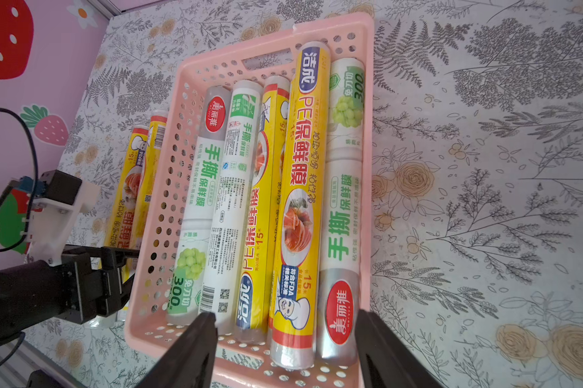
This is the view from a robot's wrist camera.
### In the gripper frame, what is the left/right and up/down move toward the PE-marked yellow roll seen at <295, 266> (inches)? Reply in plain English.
Go 0.4 inches to the right and 2.2 inches down.

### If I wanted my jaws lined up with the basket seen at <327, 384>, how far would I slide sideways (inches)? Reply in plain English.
Something like 1.4 inches to the right.

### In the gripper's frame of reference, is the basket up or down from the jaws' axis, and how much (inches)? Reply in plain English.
4.8 inches down in the tool frame.

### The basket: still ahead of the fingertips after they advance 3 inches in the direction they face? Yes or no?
No.

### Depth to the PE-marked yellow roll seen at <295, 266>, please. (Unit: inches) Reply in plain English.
Close to 8.2 inches.

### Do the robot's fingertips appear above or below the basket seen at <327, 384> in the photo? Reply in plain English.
In the photo, the robot's fingertips are above the basket seen at <327, 384>.

